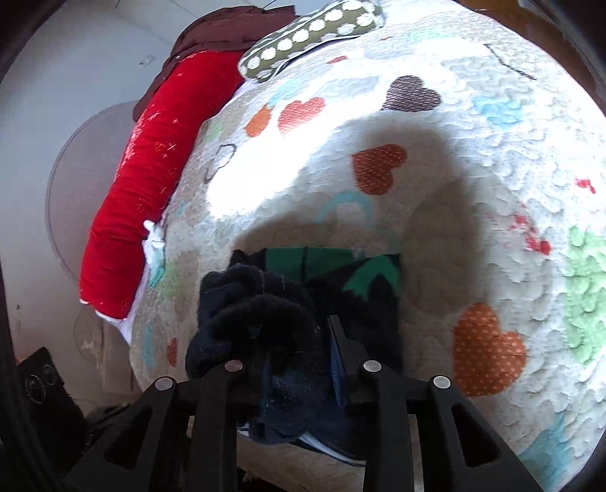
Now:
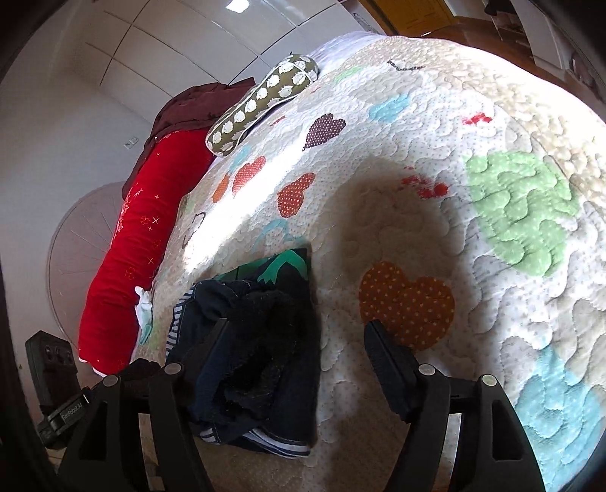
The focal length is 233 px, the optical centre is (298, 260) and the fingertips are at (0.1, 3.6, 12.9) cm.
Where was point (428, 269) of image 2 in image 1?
[516, 325]
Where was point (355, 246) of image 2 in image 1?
[460, 274]
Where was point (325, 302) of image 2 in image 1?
[419, 325]
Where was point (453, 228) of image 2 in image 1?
[545, 295]
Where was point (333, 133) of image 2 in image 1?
[425, 105]
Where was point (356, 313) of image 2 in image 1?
[449, 346]
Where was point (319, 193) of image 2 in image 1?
[415, 181]
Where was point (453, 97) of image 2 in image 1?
[568, 143]
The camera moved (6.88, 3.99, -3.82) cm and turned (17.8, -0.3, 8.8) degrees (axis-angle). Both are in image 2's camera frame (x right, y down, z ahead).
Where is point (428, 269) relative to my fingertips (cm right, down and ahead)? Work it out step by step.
Match in image 1: (516, 325)
Lens distortion: too large to triangulate
Estimated depth ≈ 11.4 cm
Right of the camera ≈ 7.1 cm
Down from the camera ≈ 0.5 cm
From the fingertips = (right, down, depth) - fingertips = (7.1, 0.5, 11.4) - (0.1, 3.6, 12.9) = (7.0, -3.1, -1.5) cm
Between the fingers? no
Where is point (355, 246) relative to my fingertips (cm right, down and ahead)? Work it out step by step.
Match in image 1: (460, 274)
Lens distortion: too large to triangulate
Estimated depth ≈ 15.6 cm
Right of the camera = (x - centre x) · depth / focal length = (355 - 298) · 15.6 / 233 = 3.8 cm
Down from the camera = (y - centre y) · depth / focal length = (246 - 260) · 15.6 / 233 = -0.9 cm
From the fingertips = (right, down, depth) - fingertips = (3.8, -0.9, 15.6) - (0.1, 3.6, 12.9) = (3.7, -4.5, 2.7) cm
Between the fingers? no
